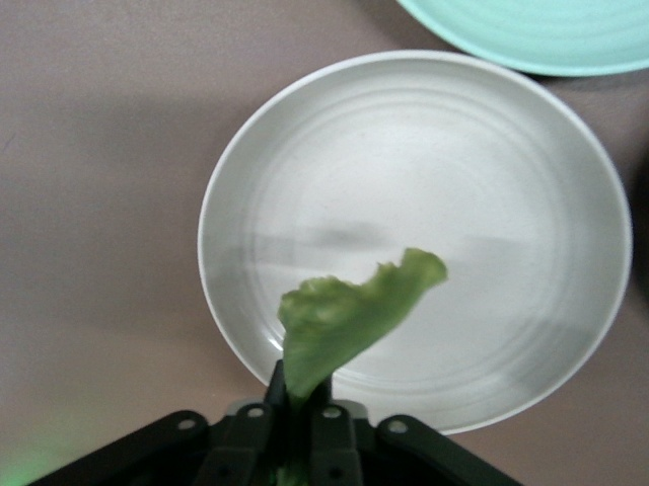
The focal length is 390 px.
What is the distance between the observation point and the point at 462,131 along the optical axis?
17.0 centimetres

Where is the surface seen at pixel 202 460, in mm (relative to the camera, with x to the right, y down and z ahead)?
(-34, 58, 106)

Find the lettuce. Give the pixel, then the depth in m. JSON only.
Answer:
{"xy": [350, 316], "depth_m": 0.137}

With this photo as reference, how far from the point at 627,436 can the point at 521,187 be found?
6.76 inches

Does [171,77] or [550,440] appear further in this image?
[550,440]

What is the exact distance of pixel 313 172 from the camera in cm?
18.9

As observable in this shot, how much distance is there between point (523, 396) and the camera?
20.5 cm

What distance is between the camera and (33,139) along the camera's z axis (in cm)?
21.5

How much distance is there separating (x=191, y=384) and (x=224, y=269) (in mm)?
109

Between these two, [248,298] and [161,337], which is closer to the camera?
[248,298]

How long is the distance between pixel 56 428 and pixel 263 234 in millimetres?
256

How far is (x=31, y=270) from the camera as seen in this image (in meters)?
0.250

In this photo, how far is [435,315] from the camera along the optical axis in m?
0.207

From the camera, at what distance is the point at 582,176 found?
159 millimetres

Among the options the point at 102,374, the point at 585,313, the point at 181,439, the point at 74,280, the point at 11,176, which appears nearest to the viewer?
the point at 181,439

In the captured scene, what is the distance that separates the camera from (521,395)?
0.206m

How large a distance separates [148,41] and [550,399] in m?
0.287

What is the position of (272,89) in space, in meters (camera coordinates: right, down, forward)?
(-0.026, -0.075, 0.186)
